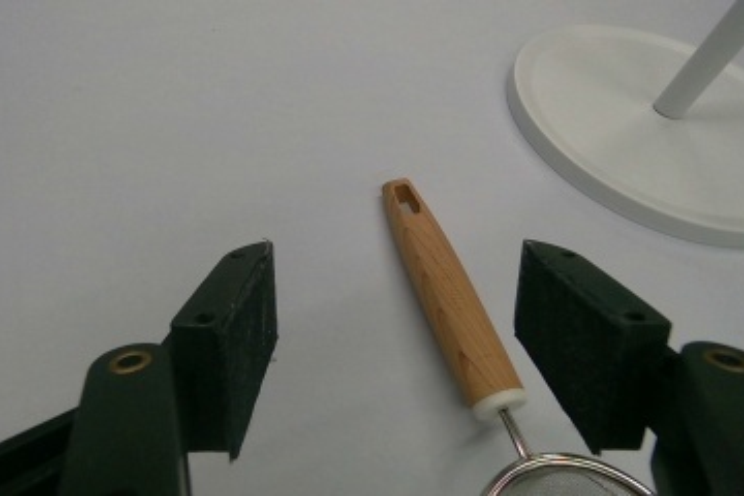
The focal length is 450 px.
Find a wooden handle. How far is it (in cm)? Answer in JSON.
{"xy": [468, 339], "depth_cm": 16.2}
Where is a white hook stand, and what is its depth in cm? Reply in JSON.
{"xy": [678, 162], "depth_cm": 26.2}
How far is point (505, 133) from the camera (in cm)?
27.3
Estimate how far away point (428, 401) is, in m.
0.171
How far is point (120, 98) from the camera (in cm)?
25.6
